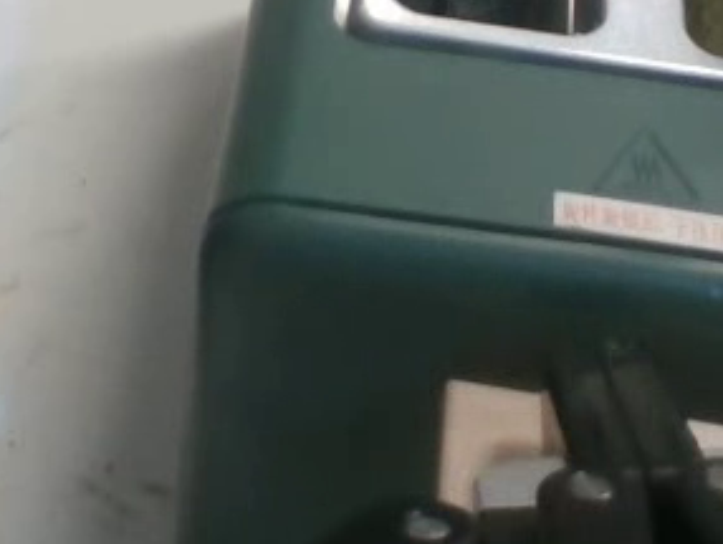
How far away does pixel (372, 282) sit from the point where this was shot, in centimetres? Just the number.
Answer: 22
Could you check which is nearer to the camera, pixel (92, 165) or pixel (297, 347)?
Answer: pixel (297, 347)
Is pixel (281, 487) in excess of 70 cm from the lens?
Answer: nope
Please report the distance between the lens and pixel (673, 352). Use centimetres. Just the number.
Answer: 23
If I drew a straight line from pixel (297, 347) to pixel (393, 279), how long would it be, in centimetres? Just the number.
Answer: 2
